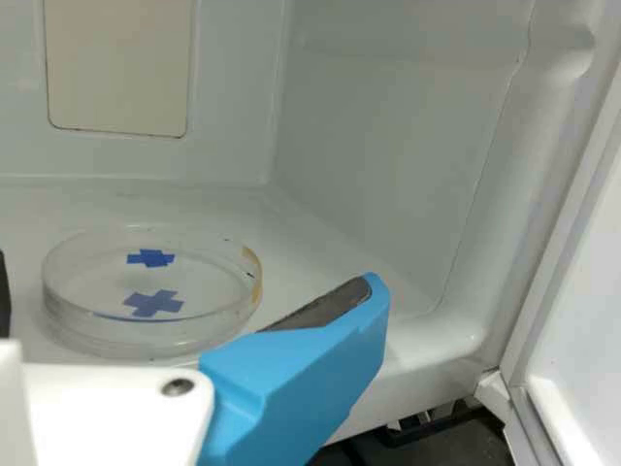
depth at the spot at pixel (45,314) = 19 centimeters
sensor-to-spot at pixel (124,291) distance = 19 centimeters
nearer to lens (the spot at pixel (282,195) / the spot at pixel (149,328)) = the spot at pixel (149,328)
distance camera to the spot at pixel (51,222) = 28 centimeters
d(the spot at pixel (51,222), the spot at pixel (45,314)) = 11 centimeters
